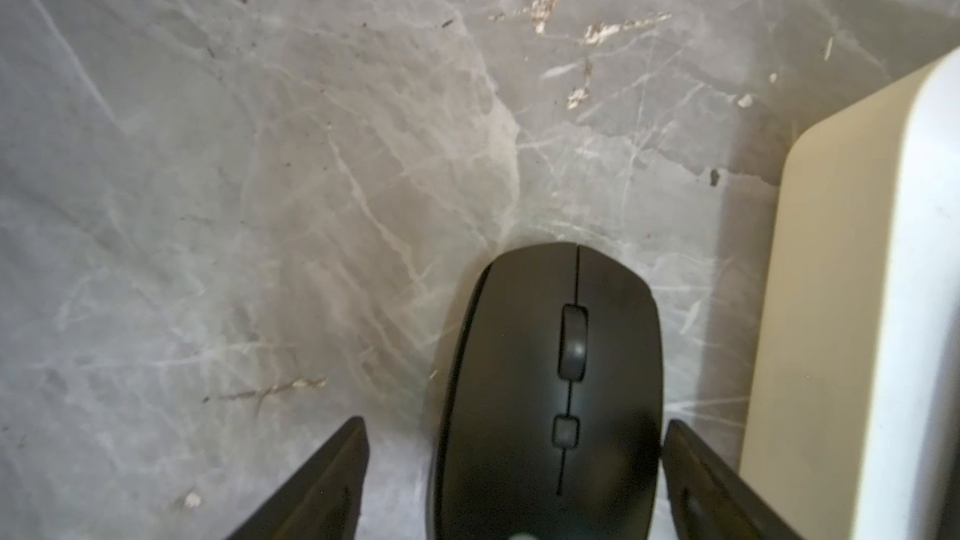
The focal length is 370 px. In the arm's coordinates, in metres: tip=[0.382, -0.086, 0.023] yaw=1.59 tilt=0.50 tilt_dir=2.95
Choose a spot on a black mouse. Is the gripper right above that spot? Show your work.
Black mouse: at (548, 402)
Where the gripper would land: (508, 439)
Gap right in the picture ~ 0.009 m
Gap up in the picture ~ 0.012 m
Picture right, in the arm's axes = (cos(yaw), sin(yaw)) = (cos(1.59), sin(1.59)) = (-0.019, 1.000)
Picture up, in the arm's axes = (-sin(yaw), cos(yaw)) = (-1.000, -0.019)
Move = gap right * picture right + gap up * picture up = 0.009 * (-0.019, 1.000) + 0.012 * (-1.000, -0.019) = (-0.012, 0.009) m
Goal = tip + move = (0.382, -0.086) + (-0.012, 0.009) = (0.370, -0.077) m
Distance to move = sqrt((-0.012)**2 + 0.009**2) = 0.015 m
Lined up (within 0.02 m)? 0.015 < 0.02, so yes
